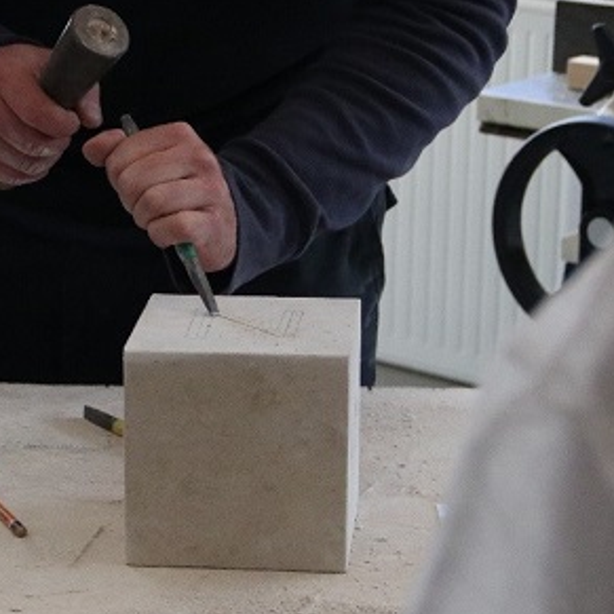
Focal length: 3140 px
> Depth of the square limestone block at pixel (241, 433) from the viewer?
Depth: 236.6cm.
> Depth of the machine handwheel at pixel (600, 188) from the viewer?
Depth: 307.7cm.
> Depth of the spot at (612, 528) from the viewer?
Depth: 159.4cm.
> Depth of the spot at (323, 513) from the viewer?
Depth: 235.4cm.
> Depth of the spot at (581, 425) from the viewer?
Depth: 159.4cm.
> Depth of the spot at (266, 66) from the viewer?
Depth: 271.8cm.
